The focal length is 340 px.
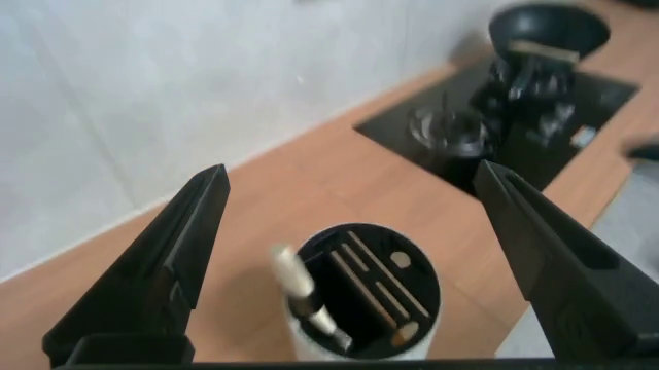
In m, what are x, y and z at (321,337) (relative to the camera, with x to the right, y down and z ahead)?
(-0.006, 0.119, 0.269)

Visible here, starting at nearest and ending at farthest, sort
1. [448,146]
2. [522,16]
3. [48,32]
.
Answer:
[48,32]
[448,146]
[522,16]

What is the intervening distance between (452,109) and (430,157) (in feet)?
0.81

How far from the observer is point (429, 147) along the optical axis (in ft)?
2.65

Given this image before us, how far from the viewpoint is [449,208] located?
0.66 metres

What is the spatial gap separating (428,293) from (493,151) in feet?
1.95

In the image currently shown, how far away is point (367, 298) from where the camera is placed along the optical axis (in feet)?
0.99

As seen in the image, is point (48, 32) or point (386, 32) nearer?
point (48, 32)

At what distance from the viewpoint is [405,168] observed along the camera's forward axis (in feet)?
2.49

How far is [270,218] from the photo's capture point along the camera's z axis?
636 mm

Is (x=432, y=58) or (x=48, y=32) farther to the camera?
(x=432, y=58)

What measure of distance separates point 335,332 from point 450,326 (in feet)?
0.92

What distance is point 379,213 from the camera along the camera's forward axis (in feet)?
2.14

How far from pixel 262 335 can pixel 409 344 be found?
27.0 centimetres

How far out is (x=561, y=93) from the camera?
0.90 m

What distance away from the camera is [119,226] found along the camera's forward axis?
62.7 cm

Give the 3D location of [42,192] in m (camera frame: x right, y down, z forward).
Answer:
(-0.467, 0.005, 0.539)

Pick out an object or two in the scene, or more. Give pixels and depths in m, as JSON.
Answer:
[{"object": "dark pan", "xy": [546, 29], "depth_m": 0.989}, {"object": "utensil", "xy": [304, 293], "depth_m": 0.260}]
